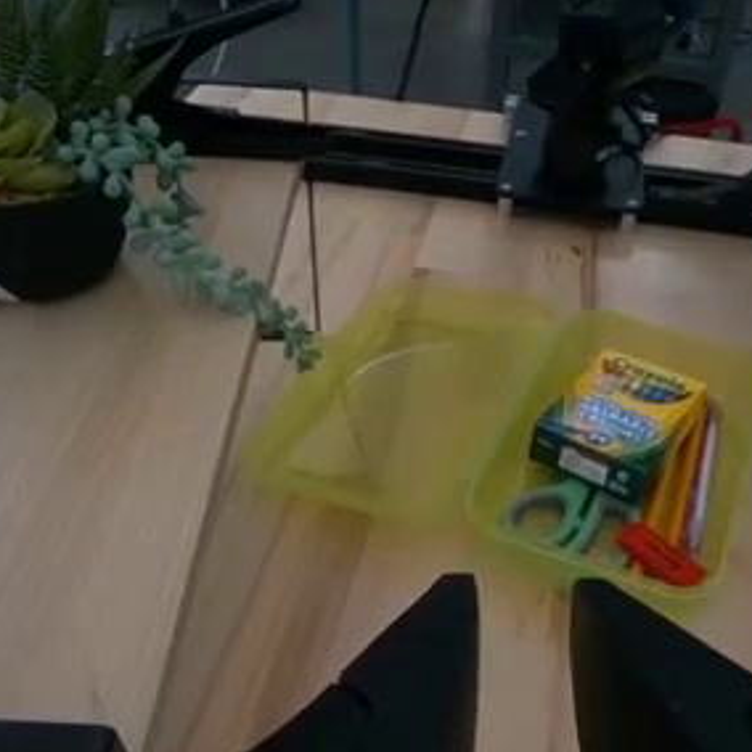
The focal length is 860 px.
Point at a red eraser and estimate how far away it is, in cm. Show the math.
Position in the image: (668, 562)
Edge pixels: (621, 532), (695, 583)
Size in pixels = √((695 − 621)² + (583 − 532)²) = 90 px
Actual size ≈ 4.9 cm
Distance from the camera = focal length × actual size ÷ size in pixels = 860 × 4.9 ÷ 90 = 46.8 cm
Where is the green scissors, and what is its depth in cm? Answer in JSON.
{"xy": [573, 496], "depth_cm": 50.5}
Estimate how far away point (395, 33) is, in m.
3.241
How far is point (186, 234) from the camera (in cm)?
37.2
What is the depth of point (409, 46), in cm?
317.2
